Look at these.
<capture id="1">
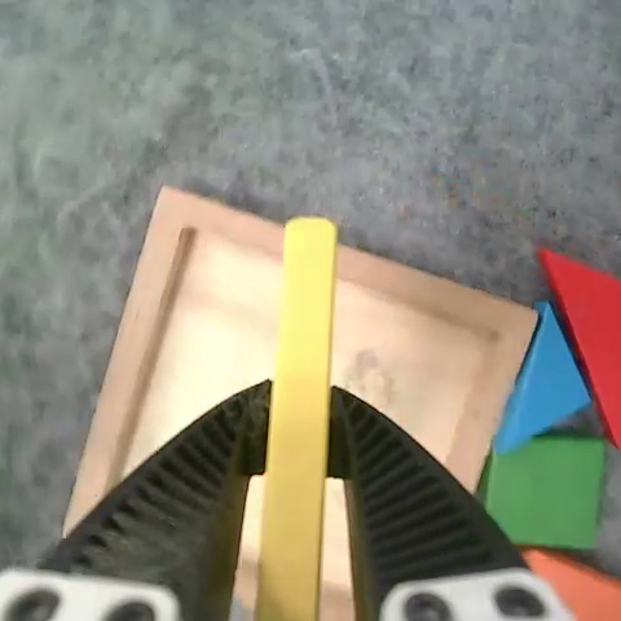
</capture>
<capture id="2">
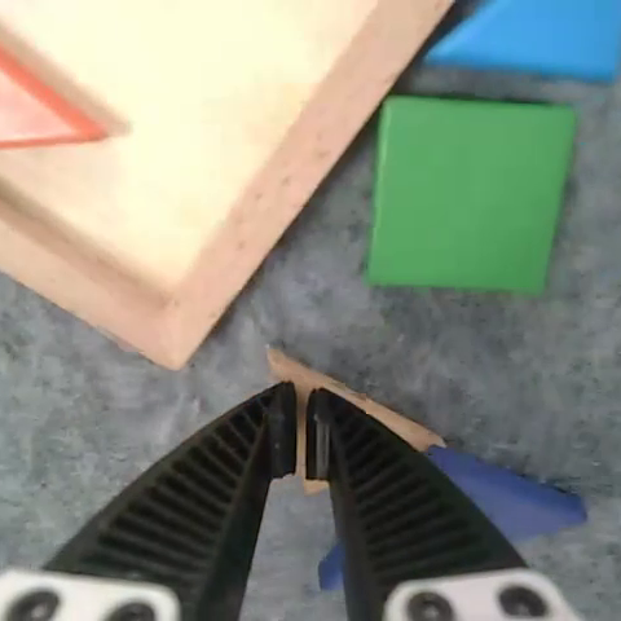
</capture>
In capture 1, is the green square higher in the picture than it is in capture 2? no
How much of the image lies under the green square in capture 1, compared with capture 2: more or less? less
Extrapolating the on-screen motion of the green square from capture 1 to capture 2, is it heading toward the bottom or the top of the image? the top
